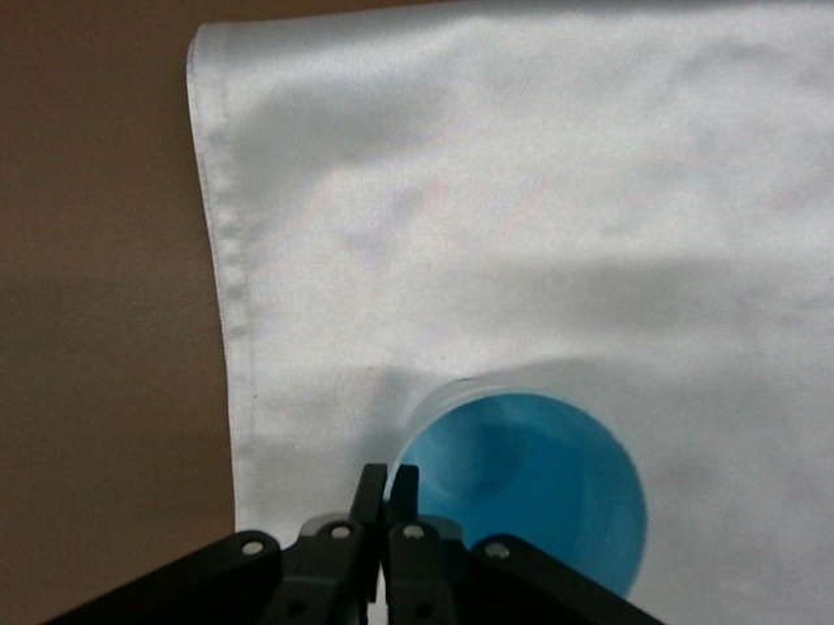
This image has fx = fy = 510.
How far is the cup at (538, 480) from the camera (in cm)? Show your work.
True span ≈ 9.5 cm
Edge pixels: (414, 440), (646, 516)
Span in pixels = √((646 − 414)² + (516 − 440)²) = 244 px
Distance = focal length × true span ÷ span in pixels = 510 × 9.5 ÷ 244 = 19.9 cm
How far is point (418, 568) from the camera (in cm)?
10.0
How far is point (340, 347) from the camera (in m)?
0.215
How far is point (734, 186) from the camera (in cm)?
21.4
